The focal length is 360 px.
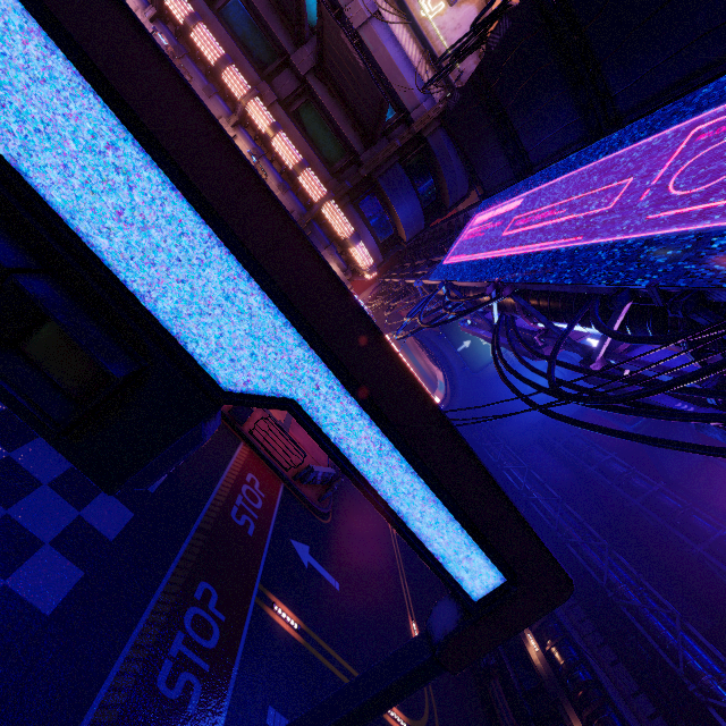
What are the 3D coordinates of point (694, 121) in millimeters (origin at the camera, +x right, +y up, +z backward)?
(5859, 4257, -6410)

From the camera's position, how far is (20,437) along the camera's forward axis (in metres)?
7.84

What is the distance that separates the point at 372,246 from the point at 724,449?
1715 cm

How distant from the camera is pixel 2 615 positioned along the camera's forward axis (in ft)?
18.9

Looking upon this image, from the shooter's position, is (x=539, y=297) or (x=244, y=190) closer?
(x=244, y=190)

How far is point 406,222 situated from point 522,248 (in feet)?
35.0

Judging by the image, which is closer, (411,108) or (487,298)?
(487,298)

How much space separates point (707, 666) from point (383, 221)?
27.0 metres

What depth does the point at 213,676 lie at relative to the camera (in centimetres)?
795

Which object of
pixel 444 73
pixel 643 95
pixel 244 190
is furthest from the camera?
pixel 444 73

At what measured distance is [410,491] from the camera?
2.10m

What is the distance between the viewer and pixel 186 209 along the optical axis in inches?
65.9

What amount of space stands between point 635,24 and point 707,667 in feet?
85.7

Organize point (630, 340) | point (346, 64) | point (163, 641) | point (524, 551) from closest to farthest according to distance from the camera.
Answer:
point (524, 551) < point (630, 340) < point (163, 641) < point (346, 64)

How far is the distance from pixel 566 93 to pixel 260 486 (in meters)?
16.6

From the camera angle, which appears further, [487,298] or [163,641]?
[487,298]

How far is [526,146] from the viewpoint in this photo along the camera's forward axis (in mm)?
13203

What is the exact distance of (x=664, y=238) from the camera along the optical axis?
547 centimetres

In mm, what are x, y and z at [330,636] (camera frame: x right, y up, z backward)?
(-1076, -9115, -12078)

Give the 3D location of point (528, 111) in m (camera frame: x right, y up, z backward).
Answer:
(5.50, 8.38, -12.10)

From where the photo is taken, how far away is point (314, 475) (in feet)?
58.1

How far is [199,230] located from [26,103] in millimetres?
828

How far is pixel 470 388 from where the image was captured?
143 ft
